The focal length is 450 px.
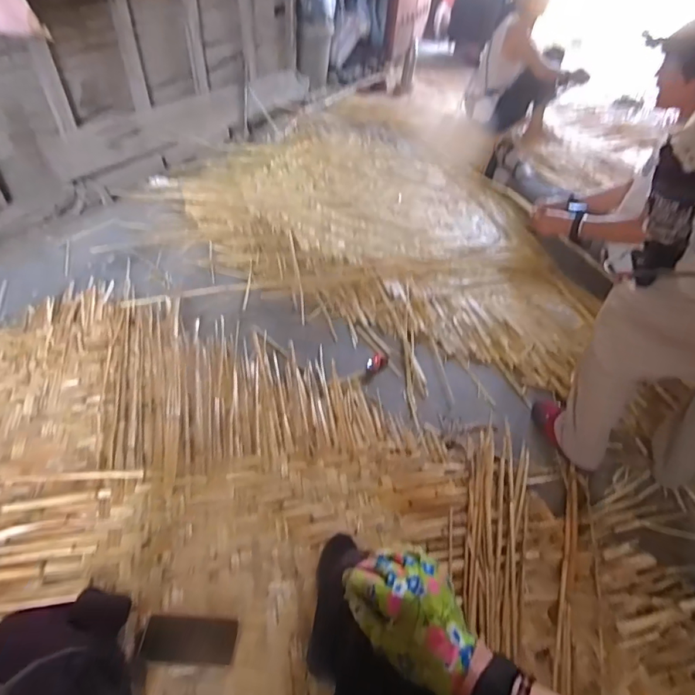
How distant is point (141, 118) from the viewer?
6.029 ft

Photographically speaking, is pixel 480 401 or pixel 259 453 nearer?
pixel 259 453

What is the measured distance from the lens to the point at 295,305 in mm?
1413

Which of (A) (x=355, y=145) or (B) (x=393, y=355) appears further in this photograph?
(A) (x=355, y=145)

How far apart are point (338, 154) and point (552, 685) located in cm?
212.9

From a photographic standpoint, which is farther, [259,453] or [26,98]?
[26,98]

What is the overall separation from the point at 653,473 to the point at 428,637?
37.99 inches

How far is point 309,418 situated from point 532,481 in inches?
21.97

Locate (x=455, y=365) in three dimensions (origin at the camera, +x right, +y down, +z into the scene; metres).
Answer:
(0.312, 0.054, 1.309)

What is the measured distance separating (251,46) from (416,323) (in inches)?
71.07

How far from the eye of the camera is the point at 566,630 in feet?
2.749

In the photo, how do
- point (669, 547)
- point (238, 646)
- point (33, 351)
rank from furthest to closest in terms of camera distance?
1. point (33, 351)
2. point (669, 547)
3. point (238, 646)

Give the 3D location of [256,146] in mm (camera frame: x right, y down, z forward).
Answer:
(-445, -979, 2201)

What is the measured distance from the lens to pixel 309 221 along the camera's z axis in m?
1.720

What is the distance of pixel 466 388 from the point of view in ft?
4.076

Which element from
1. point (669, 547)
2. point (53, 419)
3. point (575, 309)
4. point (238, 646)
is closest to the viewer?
point (238, 646)

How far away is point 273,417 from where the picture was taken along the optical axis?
111.7 centimetres

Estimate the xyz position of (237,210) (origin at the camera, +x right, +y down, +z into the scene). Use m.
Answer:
(-0.430, -0.535, 1.764)

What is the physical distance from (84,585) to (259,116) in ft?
7.189

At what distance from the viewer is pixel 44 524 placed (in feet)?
3.015

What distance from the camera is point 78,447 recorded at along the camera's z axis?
1045 mm

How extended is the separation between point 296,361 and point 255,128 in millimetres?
1641

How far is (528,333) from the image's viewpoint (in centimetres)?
140.4
